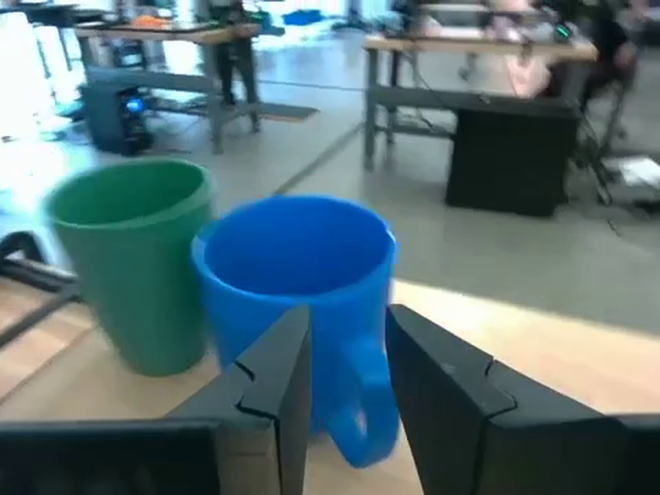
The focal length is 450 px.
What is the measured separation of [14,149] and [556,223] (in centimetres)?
391.7

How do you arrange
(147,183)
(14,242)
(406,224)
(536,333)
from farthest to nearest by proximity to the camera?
(406,224) → (14,242) → (536,333) → (147,183)

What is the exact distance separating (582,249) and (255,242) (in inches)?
88.85

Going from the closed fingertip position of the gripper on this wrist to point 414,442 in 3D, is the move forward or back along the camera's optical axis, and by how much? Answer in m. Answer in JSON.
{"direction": "back", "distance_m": 0.021}

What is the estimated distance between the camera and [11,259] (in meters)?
0.60

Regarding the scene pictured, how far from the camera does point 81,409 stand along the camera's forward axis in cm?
22.8

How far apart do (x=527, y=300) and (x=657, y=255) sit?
2.627 ft

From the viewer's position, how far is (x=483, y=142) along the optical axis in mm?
2289

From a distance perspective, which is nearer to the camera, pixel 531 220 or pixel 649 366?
pixel 649 366

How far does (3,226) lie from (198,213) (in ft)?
9.16

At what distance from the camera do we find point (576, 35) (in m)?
2.32

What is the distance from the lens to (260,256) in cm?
22.9

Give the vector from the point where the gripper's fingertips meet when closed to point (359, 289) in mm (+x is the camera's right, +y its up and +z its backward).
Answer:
(4, 3, -56)

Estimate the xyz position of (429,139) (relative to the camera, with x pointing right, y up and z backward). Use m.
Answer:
(0.751, 0.816, -3.393)

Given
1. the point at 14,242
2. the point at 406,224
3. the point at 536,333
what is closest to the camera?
the point at 536,333

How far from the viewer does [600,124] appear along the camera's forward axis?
10.638ft

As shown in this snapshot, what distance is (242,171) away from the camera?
2.97m

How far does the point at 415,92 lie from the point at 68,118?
3075 millimetres

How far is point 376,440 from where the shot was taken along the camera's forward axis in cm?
16.1

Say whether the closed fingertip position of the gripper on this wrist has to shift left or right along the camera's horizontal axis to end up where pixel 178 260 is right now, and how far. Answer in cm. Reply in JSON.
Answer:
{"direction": "left", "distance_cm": 7.6}

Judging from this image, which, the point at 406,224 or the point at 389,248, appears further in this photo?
the point at 406,224

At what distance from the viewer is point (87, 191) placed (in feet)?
0.74

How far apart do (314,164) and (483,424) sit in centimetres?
302.9

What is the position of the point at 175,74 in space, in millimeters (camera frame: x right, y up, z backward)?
(-1163, 1298, -3307)

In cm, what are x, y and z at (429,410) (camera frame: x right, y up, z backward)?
(1.8, -2.9, -8.1)

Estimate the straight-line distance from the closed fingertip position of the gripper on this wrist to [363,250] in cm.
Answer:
10.7
